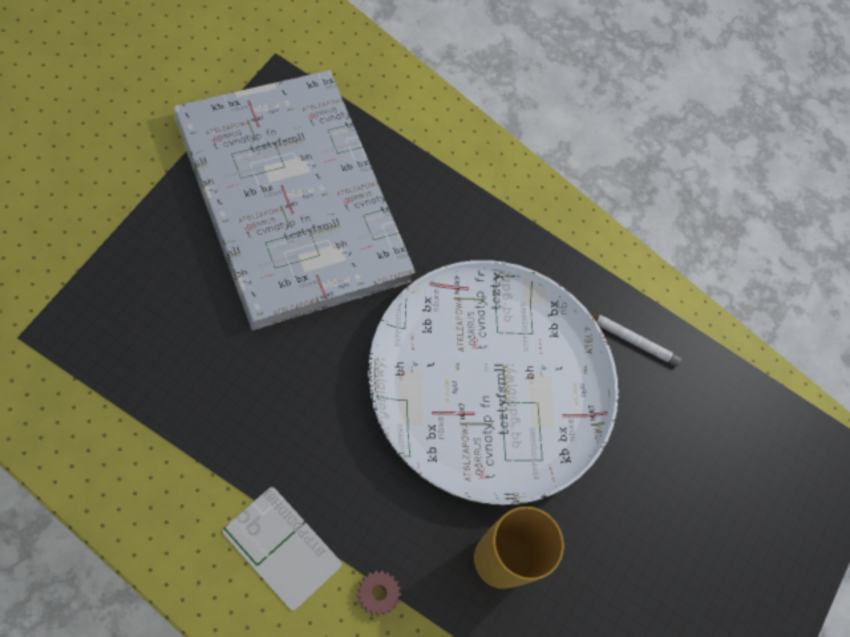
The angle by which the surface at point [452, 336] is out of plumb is 90°.
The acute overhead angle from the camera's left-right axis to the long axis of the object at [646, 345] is 26°.
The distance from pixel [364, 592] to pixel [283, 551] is 7.2 cm.
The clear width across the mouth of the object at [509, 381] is 21.5 cm.
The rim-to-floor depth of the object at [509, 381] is 2.0 cm.
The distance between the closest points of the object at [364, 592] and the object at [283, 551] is 1.9 cm.
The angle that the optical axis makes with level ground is 66°.
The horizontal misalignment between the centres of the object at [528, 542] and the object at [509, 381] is 15.0 cm.
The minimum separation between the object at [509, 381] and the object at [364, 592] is 7.9 cm.
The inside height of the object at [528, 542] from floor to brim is 7.8 cm.
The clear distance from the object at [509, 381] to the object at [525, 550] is 1.5 cm.
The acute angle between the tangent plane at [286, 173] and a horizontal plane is 0°.
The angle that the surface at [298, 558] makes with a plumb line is 90°.
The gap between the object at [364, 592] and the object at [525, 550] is 6.6 cm.
